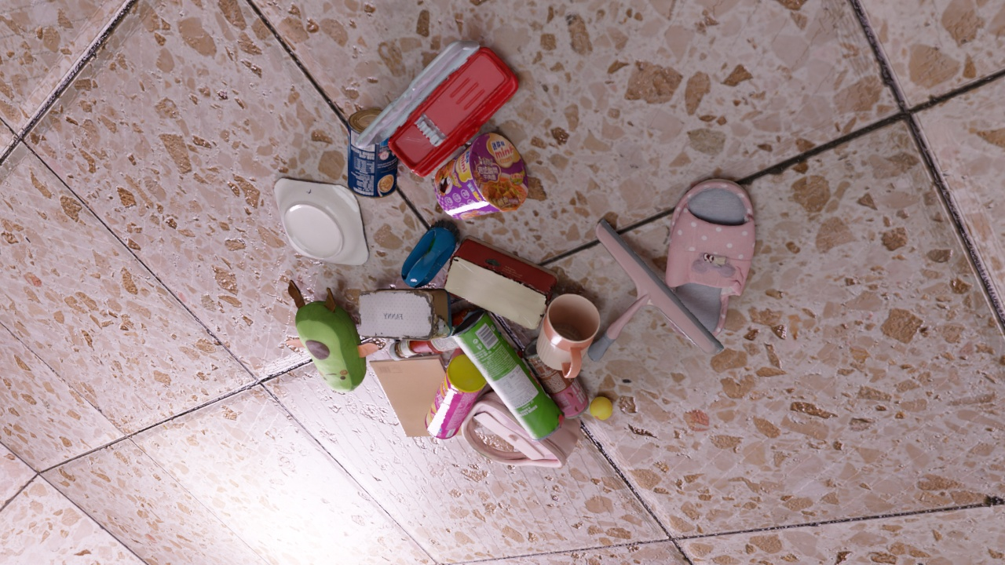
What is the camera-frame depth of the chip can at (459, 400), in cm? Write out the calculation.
Edges: (472, 362), (434, 437)
Real span parallel to the image plane: about 15.2 cm
Span in pixels = sqrt((472 - 434)^2 + (437 - 362)^2) = 84 px
Focal length: about 720 px
Depth = focal length * real span / span in pixels = 720 * 15.2 / 84 = 130.3 cm
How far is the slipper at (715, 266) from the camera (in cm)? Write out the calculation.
Edges: (738, 183), (707, 329)
Real span parallel to the image plane: about 20.7 cm
Span in pixels = sqrt((738 - 707)^2 + (329 - 183)^2) = 149 px
Depth = focal length * real span / span in pixels = 720 * 20.7 / 149 = 100.0 cm
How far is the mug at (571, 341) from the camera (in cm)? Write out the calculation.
Edges: (584, 297), (551, 368)
Real span parallel to the image plane: about 12.3 cm
Span in pixels = sqrt((584 - 551)^2 + (368 - 297)^2) = 78 px
Depth = focal length * real span / span in pixels = 720 * 12.3 / 78 = 113.5 cm
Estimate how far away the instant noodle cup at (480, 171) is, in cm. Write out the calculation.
Edges: (434, 176), (528, 176)
Real span parallel to the image plane: about 13.2 cm
Span in pixels = 528 - 434 = 94 px
Depth = focal length * real span / span in pixels = 720 * 13.2 / 94 = 101.1 cm
